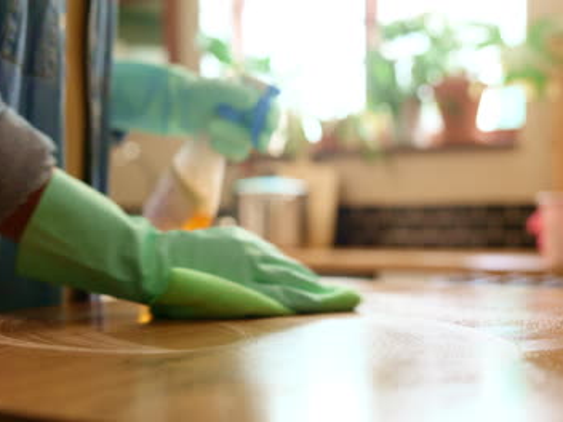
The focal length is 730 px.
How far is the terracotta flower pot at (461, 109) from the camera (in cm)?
250.0
